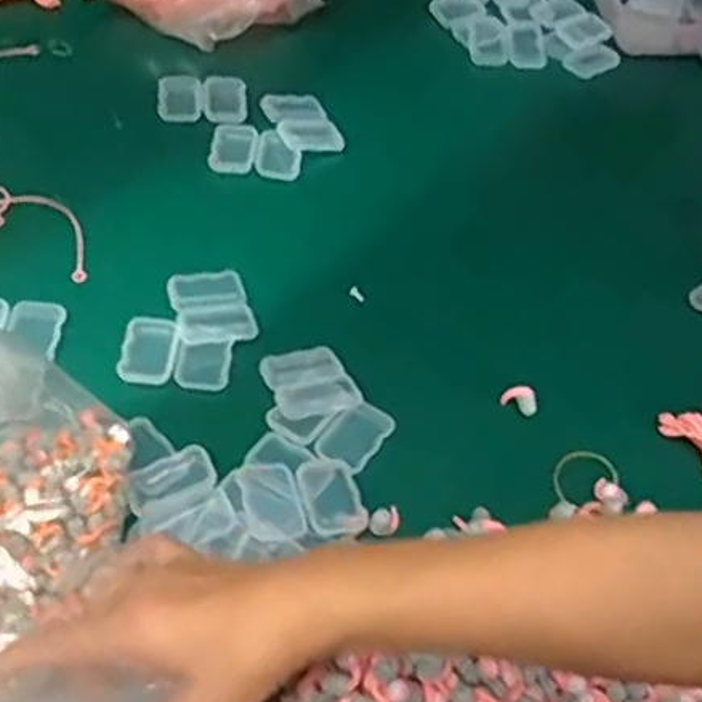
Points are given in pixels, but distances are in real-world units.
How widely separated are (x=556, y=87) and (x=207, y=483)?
2.060 ft

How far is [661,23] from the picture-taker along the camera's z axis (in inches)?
41.58

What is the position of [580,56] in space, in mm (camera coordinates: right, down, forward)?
(241, -304, 1008)

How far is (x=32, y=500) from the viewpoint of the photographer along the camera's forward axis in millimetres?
541

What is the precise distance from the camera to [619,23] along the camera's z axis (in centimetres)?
103.6

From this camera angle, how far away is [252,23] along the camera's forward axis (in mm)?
953

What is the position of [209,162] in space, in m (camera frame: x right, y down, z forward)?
(-0.122, -0.160, 0.831)

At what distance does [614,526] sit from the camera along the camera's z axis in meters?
0.36

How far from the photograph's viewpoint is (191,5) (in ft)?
3.06

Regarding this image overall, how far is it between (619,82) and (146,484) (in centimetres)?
67.9

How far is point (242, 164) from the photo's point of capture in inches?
32.68

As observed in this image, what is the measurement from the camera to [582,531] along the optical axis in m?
0.37

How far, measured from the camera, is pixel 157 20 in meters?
0.95

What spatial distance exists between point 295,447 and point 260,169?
30.2 cm

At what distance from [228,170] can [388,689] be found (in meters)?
0.49

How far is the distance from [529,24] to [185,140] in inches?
16.19

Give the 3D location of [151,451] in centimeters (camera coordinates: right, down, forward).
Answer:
(-13.3, 6.8, 62.6)
